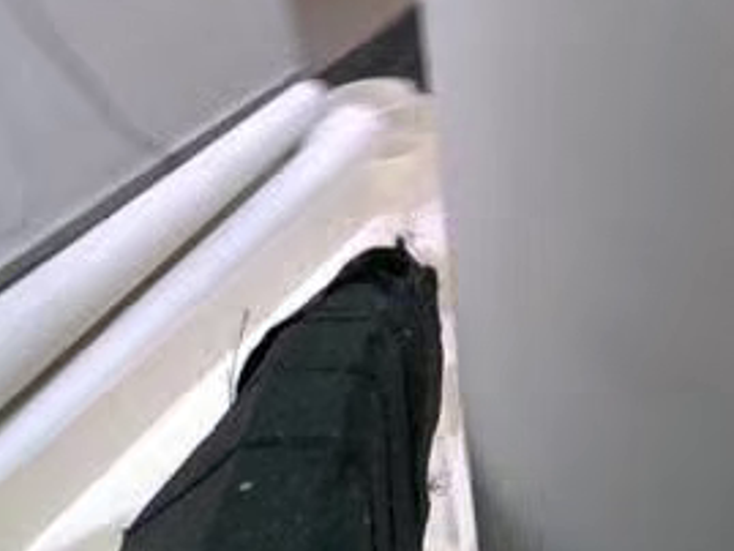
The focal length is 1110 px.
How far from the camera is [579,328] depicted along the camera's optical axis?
6.4 cm

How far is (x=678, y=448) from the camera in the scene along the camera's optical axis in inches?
2.52

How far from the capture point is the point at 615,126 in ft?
0.19

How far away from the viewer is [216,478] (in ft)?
0.24

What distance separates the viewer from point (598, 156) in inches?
2.34

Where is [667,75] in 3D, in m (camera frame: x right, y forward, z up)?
(0.016, 0.056, 0.010)

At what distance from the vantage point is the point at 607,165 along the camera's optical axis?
59 mm

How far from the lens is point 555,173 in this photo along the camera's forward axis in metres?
0.06

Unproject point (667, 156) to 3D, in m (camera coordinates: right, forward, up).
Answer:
(0.016, 0.058, 0.006)

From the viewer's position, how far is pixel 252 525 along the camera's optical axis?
0.07 m

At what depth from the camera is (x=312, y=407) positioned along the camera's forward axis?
0.08m
